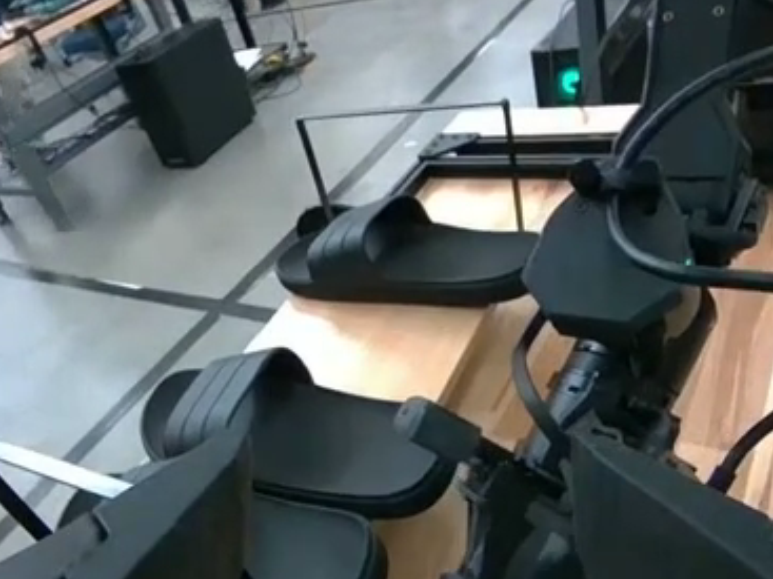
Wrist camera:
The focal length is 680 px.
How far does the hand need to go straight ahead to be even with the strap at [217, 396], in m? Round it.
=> 0.33 m
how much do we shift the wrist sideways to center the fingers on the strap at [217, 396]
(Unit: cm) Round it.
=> left by 11 cm
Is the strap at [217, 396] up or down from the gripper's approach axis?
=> down
